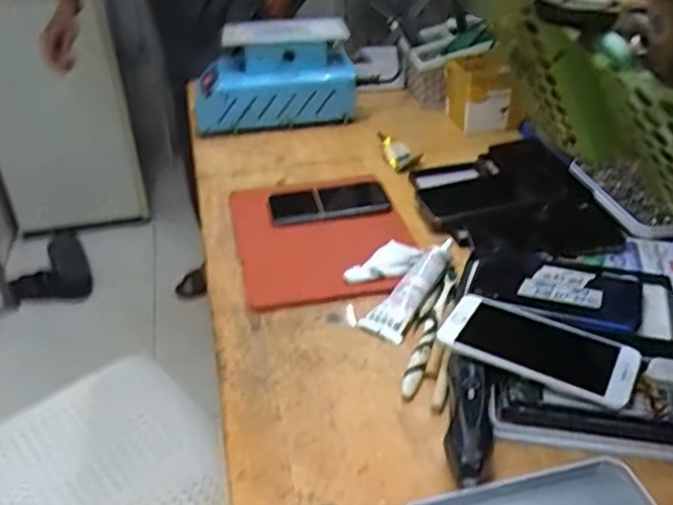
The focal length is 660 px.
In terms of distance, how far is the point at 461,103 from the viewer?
938mm

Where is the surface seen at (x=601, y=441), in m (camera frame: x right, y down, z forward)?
(0.199, 0.142, 0.487)

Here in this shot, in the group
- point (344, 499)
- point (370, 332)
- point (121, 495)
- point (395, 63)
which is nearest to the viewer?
point (344, 499)

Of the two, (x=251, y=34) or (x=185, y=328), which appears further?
(x=185, y=328)

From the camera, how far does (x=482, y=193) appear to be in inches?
31.68

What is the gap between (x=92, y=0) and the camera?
126.5 centimetres

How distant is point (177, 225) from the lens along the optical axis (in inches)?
74.20

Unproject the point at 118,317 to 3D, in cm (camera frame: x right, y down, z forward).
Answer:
(-56.4, 16.9, 170.5)

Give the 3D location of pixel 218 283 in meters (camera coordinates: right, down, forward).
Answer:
(-0.120, 0.031, 0.670)

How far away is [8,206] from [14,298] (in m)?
0.281

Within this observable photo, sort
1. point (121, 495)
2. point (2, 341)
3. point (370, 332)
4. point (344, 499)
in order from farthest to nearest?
point (2, 341)
point (121, 495)
point (370, 332)
point (344, 499)

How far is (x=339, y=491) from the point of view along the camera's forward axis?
0.473 m

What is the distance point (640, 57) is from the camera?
0.788 ft

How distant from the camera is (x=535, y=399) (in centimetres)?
50.1

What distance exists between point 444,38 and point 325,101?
0.241 m

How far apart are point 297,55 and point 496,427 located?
23.45 inches

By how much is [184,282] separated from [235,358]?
120.8 centimetres

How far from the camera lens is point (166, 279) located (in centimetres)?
176.4

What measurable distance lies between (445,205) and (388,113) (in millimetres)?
292

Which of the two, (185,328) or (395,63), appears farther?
(185,328)

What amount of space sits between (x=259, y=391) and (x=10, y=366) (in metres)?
1.331

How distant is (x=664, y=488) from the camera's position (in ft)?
1.543

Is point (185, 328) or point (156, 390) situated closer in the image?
point (156, 390)
